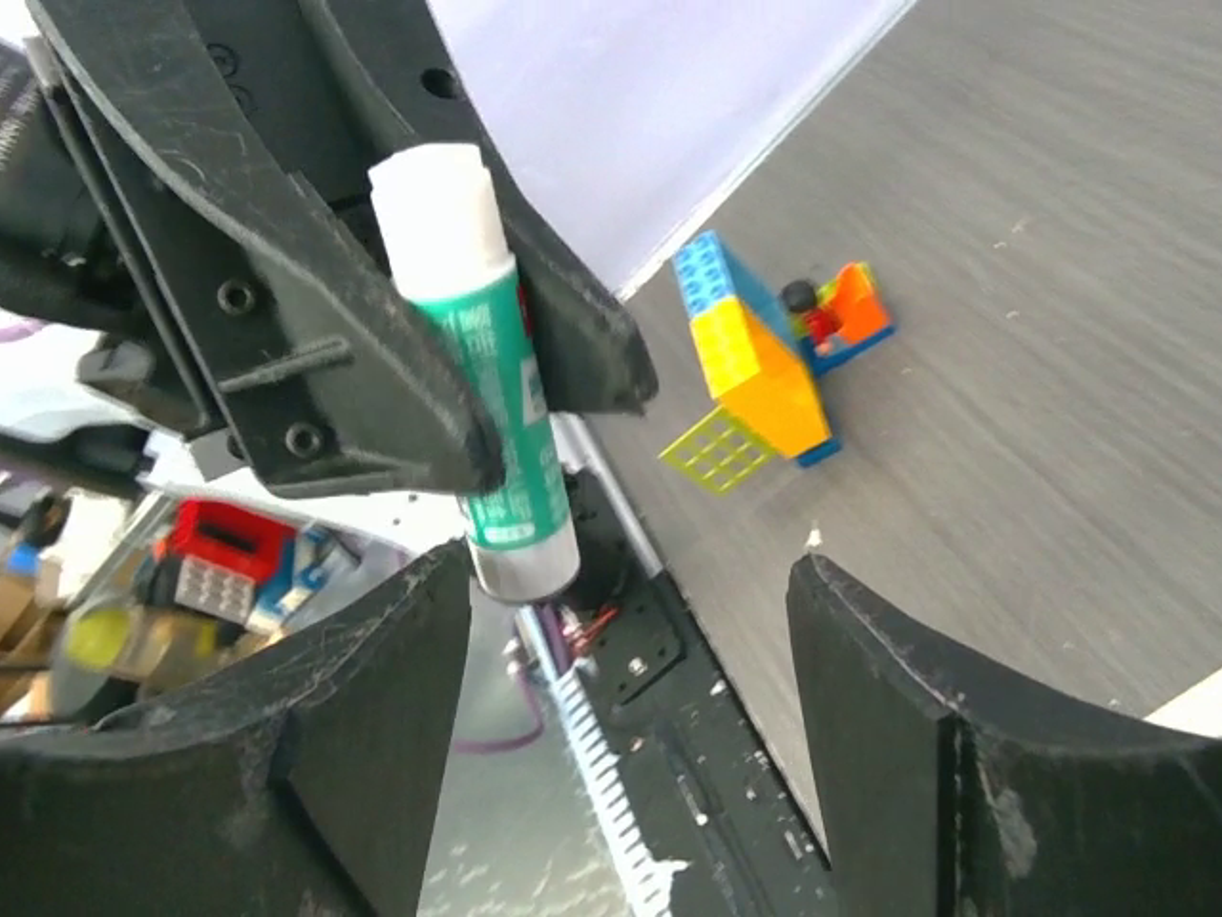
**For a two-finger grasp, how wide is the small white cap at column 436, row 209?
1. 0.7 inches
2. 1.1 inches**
1.

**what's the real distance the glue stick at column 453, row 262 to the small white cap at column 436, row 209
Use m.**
0.008 meters.

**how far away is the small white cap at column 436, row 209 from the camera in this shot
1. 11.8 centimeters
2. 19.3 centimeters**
1.

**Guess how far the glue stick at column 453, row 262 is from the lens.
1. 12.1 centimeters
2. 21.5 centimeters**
1.

